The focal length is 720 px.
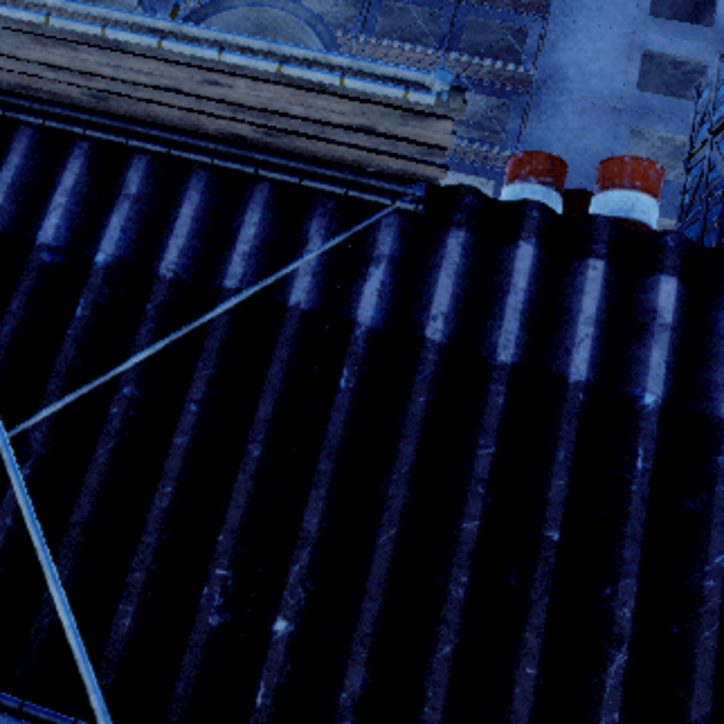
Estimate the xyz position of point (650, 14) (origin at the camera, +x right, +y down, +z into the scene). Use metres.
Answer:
(14.62, -17.85, 35.61)

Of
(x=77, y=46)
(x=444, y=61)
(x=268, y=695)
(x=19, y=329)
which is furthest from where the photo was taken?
(x=444, y=61)

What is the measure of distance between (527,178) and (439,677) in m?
3.99

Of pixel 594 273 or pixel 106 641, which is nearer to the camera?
pixel 106 641

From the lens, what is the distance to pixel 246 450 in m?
4.98

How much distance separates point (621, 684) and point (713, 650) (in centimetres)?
60

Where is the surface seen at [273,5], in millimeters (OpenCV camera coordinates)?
(-831, -3327, 6227)

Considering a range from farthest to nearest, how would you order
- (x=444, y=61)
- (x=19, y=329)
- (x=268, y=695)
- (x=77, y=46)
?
(x=444, y=61)
(x=19, y=329)
(x=268, y=695)
(x=77, y=46)

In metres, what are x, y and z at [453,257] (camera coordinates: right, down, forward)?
(0.64, -0.79, 5.22)

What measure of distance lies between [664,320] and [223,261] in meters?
3.15

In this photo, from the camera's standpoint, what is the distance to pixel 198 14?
20.3 ft

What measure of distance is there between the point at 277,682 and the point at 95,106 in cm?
419

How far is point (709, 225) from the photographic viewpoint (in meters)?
6.30

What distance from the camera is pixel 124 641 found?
4.78m

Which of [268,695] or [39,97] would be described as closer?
[268,695]

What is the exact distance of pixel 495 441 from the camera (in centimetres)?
502

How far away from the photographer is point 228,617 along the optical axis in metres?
4.89

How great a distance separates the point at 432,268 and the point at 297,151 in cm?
131

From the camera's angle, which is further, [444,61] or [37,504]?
[444,61]

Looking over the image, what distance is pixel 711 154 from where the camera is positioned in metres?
7.08

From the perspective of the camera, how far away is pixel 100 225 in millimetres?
5350

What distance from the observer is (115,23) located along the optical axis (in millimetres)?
3908

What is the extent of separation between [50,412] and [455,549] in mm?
2870
